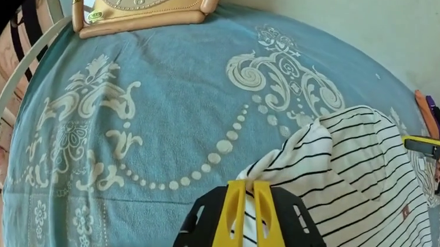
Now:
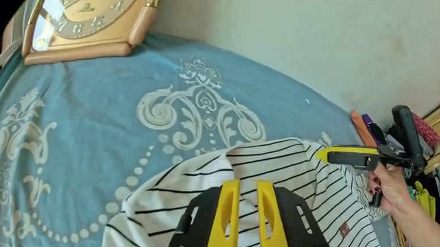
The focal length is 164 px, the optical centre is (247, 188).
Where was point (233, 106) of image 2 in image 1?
[313, 74]
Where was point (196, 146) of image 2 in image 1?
[287, 109]
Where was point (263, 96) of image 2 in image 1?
[338, 67]
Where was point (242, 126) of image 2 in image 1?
[323, 94]
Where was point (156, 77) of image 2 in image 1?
[237, 43]
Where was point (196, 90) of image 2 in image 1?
[277, 56]
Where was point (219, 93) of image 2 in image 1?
[299, 61]
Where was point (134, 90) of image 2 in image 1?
[219, 54]
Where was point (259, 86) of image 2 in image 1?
[333, 57]
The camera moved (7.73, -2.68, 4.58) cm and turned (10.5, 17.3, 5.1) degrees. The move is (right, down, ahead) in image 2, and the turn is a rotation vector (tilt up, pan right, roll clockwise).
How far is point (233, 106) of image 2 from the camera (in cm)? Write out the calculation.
In image 1: (313, 74)
Lens distortion: too large to triangulate
Depth by eye ≈ 45.8 cm
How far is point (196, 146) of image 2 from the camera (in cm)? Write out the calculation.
In image 1: (287, 109)
Lens distortion: too large to triangulate
Depth by eye ≈ 34.3 cm
